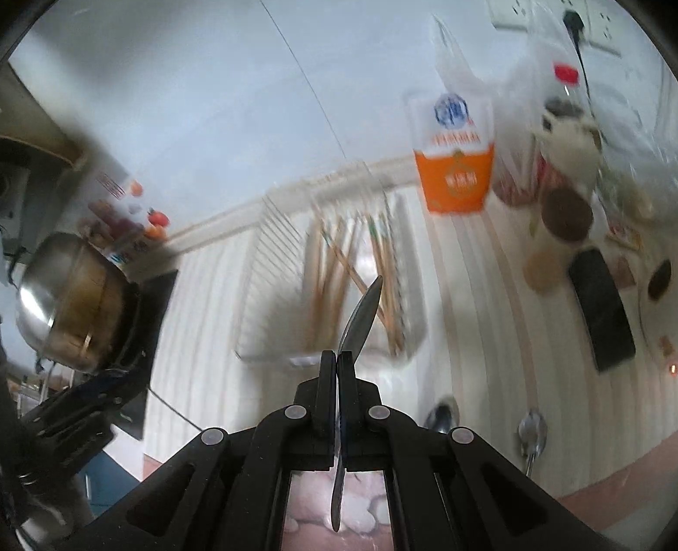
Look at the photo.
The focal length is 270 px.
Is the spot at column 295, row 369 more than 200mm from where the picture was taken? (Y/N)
Y
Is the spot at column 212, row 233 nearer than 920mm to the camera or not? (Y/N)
Y
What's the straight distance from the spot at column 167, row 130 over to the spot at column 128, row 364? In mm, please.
478mm
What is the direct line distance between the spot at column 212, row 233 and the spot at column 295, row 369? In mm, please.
367mm
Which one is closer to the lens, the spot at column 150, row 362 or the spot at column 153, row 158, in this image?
the spot at column 153, row 158
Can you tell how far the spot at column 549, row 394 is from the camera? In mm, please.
197mm
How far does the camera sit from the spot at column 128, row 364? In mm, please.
430mm
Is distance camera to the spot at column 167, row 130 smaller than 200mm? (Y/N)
N
